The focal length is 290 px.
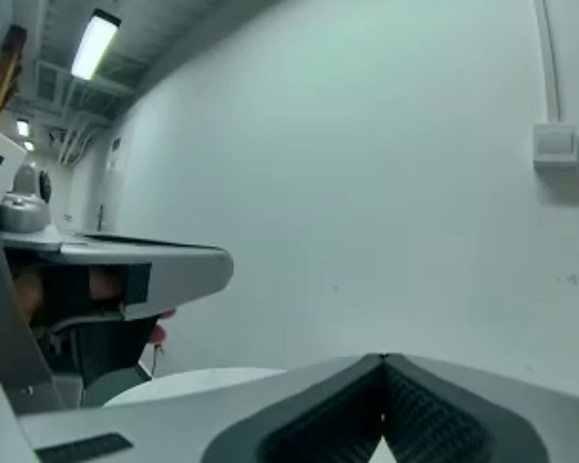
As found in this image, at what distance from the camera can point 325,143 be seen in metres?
0.85

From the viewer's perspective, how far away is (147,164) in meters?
2.11

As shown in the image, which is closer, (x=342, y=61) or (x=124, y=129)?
(x=342, y=61)

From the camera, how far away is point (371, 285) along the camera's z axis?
699 mm

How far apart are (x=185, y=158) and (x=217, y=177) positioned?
0.42m

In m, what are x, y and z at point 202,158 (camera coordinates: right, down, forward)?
(-0.441, -0.352, 1.437)

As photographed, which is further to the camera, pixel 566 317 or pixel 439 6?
pixel 439 6

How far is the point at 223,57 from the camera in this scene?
4.839ft

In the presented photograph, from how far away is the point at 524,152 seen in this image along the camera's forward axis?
43.8 cm

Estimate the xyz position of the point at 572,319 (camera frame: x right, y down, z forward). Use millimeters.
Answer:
(512, 187, 357)

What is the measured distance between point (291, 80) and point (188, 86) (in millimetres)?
1053

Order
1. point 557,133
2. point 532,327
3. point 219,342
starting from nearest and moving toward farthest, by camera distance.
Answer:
point 557,133 < point 532,327 < point 219,342

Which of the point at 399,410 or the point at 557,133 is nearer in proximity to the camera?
the point at 399,410

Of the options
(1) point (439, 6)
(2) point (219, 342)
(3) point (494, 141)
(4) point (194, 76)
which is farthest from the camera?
(4) point (194, 76)

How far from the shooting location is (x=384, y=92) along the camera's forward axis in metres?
0.71

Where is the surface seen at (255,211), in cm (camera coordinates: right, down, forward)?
(-12.5, -7.1, 107.2)

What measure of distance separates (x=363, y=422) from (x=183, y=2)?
8.174ft

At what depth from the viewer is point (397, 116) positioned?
67.1cm

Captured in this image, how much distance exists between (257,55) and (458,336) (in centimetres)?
134.8

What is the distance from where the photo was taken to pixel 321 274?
82.0 centimetres

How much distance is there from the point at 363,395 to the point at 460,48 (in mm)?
798

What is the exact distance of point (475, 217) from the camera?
515 millimetres
